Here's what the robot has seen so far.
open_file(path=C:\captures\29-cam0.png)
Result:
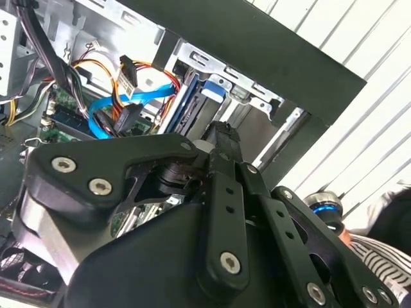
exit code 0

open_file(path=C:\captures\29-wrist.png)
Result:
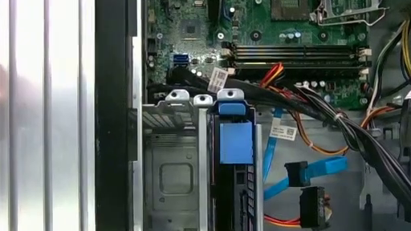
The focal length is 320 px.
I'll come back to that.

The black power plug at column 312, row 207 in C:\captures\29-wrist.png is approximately 1.5 centimeters in width.
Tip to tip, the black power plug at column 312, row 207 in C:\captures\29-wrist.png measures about 2.3 centimeters.
